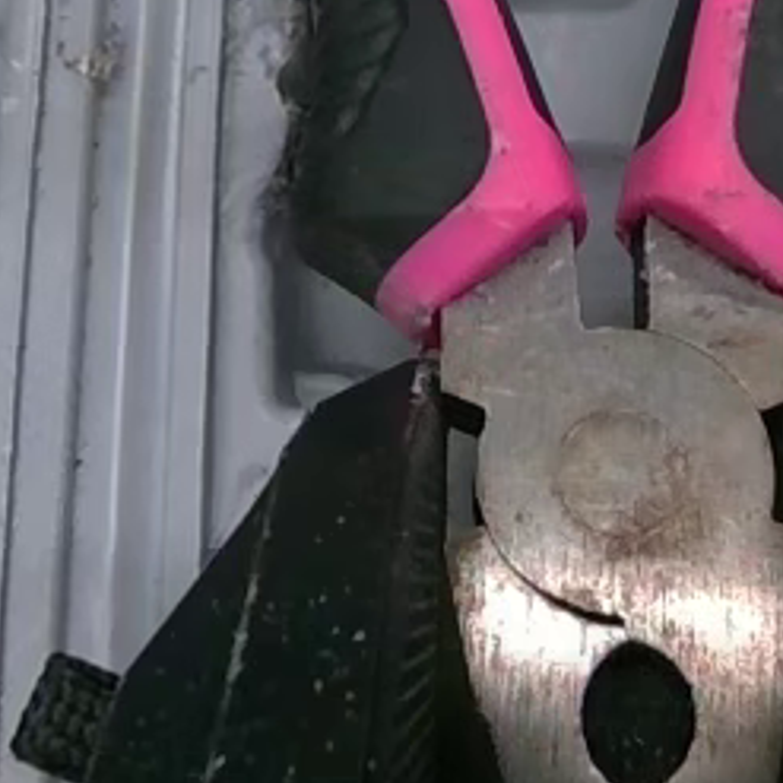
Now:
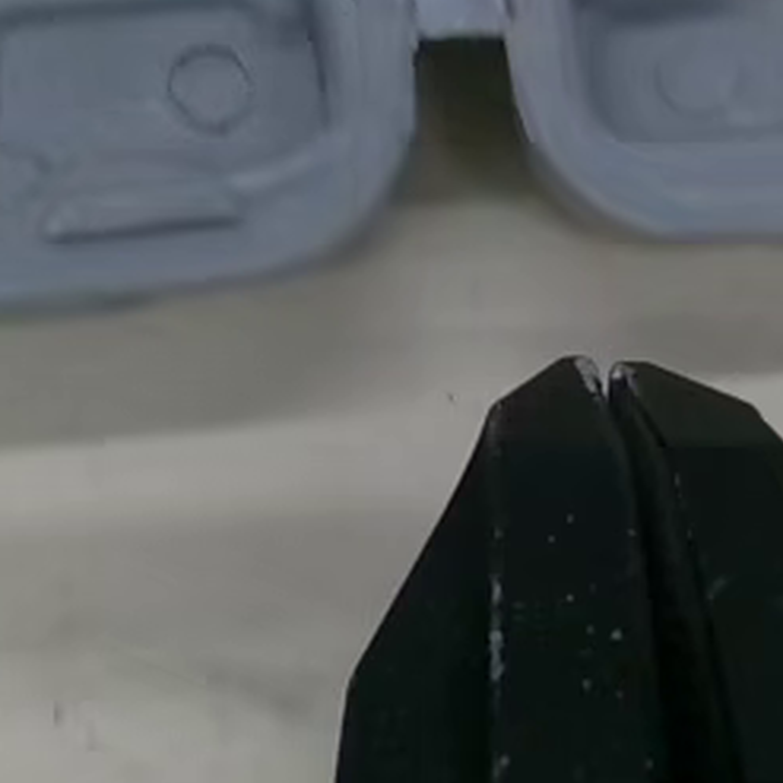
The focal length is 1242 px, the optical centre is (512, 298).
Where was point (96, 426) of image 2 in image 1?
out of view
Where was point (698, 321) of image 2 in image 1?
out of view
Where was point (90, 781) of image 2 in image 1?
out of view
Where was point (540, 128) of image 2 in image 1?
out of view
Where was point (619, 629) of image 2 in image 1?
on the gripper
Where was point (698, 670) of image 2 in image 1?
on the gripper
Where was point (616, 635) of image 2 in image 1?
on the gripper
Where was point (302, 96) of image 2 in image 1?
out of view
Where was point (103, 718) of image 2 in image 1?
out of view
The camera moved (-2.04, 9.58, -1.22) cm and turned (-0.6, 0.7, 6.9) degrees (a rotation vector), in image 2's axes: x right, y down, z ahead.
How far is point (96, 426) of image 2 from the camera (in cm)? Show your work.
In image 1: out of view, so can't triangulate
Depth ≈ 11.7 cm
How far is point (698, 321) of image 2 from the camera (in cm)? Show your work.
In image 1: out of view, so can't triangulate
Depth ≈ 12.1 cm
